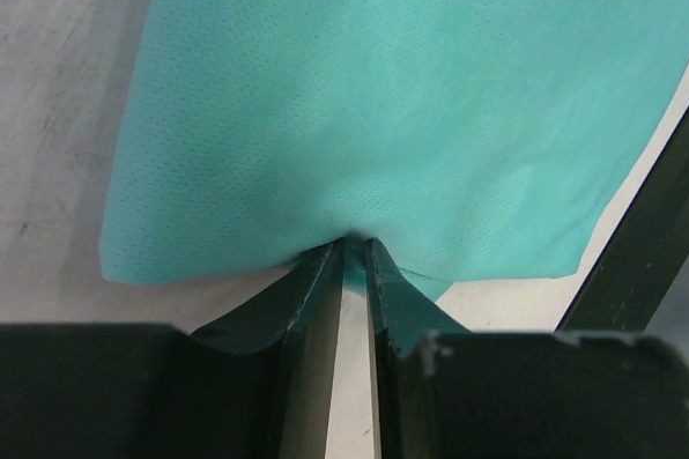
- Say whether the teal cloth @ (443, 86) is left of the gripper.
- no
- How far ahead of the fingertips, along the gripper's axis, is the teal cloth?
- approximately 38 millimetres
